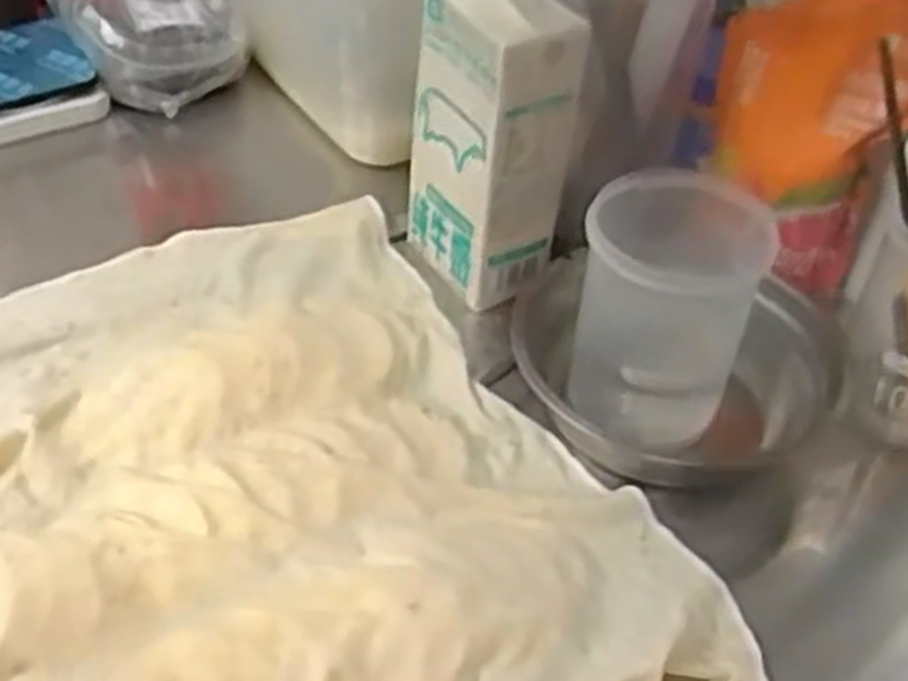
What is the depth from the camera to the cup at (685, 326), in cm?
62.0
